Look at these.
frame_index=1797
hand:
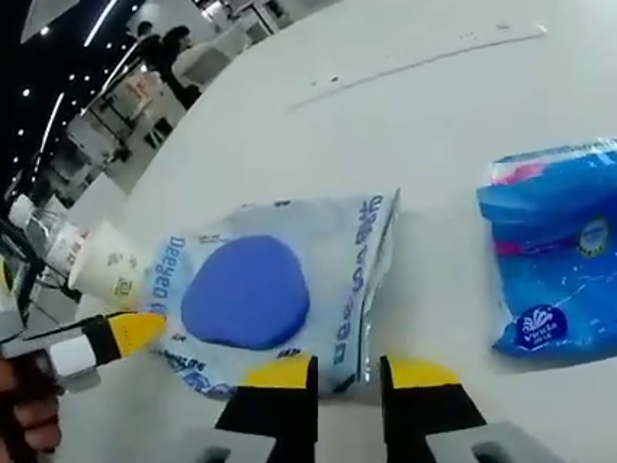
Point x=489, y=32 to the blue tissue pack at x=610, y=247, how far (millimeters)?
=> 265
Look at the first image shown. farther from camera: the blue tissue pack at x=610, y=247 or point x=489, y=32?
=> point x=489, y=32
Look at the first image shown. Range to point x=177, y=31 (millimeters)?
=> 2000
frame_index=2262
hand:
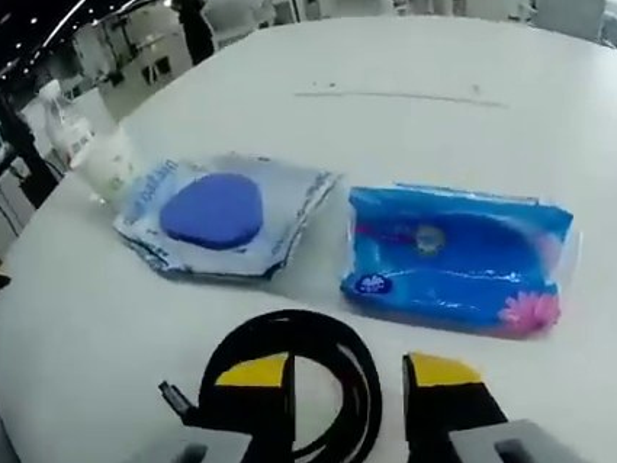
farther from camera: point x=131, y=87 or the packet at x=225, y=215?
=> point x=131, y=87
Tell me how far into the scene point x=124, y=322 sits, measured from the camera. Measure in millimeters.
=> 206
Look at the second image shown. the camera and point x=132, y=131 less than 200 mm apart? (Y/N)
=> N
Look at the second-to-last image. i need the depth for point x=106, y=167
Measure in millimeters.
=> 4779
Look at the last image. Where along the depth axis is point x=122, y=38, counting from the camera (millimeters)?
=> 4026
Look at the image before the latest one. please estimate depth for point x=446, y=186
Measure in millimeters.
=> 154
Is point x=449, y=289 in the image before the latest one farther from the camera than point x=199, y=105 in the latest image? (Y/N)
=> N
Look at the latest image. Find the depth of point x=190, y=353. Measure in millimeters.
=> 178
